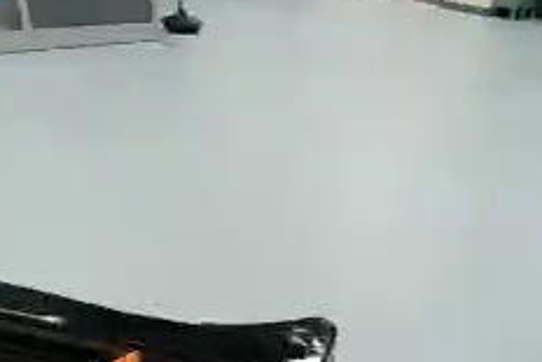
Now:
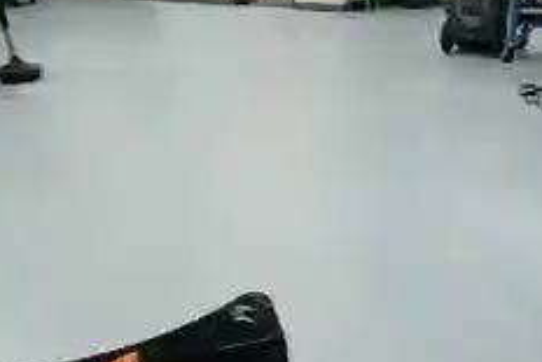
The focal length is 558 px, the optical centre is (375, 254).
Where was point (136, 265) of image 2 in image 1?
[246, 209]
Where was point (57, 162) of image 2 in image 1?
[197, 108]
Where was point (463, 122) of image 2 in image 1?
out of view
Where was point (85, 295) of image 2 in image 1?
[198, 225]
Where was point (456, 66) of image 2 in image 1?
out of view
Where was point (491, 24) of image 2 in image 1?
out of view
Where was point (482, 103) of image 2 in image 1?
out of view
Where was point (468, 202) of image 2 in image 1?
out of view
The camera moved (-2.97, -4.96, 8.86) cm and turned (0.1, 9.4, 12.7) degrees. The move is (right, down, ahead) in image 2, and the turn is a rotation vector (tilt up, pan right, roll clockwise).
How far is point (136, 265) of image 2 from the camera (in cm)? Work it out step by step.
In image 1: (246, 209)
Lens distortion: small
Corrected for the turn = (246, 209) rotated by (-0.1, -9.4, -12.7) degrees = (138, 249)
Disparity in y = 249 - 265 = -16 px
Pixels from centre = 249 - 254 = -5 px
Depth = (focal length × move down - pixels from centre × move ahead) / disparity = (558 × (-4.96) - (-5) × 8.86) / (-16) = (-2767.68 - (-44.3)) / (-16) = -2723.38 / (-16) = 170.2 cm
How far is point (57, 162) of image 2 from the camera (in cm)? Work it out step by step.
In image 1: (197, 108)
Lens distortion: small
Corrected for the turn = (197, 108) rotated by (-0.1, -9.4, -12.7) degrees = (60, 155)
Disparity in y = 155 - 162 = -7 px, too small to triangulate
Depth by eye ≈ 250.5 cm
